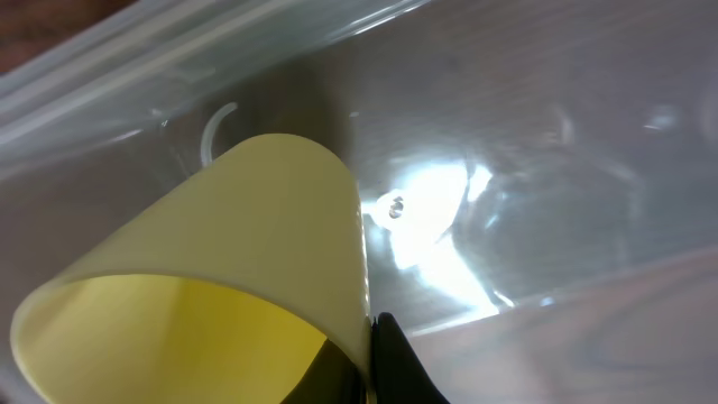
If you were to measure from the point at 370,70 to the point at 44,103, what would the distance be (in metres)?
0.141

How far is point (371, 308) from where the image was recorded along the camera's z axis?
0.201m

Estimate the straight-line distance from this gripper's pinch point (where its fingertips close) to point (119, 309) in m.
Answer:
0.065

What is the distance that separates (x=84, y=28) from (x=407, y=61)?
0.128 metres

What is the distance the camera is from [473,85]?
0.488 feet

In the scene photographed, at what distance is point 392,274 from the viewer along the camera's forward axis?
19.0 cm

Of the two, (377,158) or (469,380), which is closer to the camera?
(377,158)

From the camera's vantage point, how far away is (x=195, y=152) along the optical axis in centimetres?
16.4

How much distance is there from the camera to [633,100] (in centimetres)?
15.0

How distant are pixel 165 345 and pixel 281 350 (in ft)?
0.113

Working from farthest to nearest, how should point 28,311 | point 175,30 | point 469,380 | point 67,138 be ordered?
point 469,380
point 67,138
point 175,30
point 28,311

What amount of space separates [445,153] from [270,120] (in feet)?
0.255

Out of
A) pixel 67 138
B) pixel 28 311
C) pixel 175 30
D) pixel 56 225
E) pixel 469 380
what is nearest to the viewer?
pixel 28 311

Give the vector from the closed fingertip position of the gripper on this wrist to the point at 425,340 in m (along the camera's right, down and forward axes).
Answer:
(0.038, 0.045, 0.116)

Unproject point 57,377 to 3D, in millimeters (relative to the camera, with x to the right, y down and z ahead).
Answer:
(-70, 40, 83)

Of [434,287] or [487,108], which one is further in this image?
[434,287]

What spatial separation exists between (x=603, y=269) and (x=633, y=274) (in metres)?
0.017

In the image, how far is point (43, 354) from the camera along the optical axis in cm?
8.0

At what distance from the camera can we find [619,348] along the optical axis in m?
0.211

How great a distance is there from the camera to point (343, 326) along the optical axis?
0.069m

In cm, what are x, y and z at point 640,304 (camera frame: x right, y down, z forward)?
(15.2, 5.5, 19.6)

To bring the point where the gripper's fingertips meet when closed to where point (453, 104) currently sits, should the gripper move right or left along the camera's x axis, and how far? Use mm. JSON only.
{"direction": "right", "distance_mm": 40}

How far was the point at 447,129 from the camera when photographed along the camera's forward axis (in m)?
0.157

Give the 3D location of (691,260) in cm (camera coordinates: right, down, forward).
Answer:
(16.8, 2.9, 18.3)

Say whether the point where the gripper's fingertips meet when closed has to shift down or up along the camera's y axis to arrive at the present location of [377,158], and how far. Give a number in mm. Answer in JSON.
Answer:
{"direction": "up", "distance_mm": 54}

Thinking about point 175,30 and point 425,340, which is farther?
point 425,340
